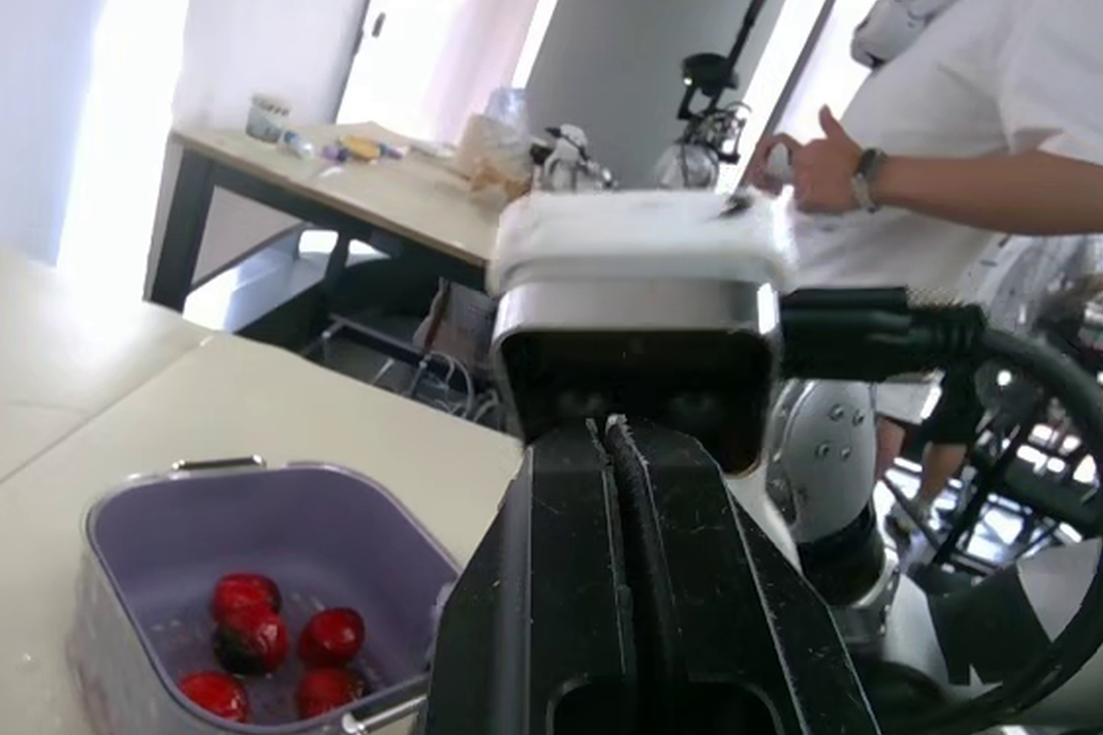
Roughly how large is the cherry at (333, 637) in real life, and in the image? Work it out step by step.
Physical size ~ 2.8 cm
Edge pixels: (301, 637), (362, 637)
Size in pixels = 362 - 301 = 61 px
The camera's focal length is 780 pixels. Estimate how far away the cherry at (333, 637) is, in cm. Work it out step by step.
Distance from the camera = focal length * physical size / size in pixels = 780 * 2.8 / 61 = 35.8 cm
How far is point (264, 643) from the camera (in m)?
0.338
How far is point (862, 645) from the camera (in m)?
0.283
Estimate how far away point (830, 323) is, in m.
0.127
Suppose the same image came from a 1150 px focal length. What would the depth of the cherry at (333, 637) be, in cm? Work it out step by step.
Distance from the camera = focal length * physical size / size in pixels = 1150 * 2.8 / 61 = 52.8 cm
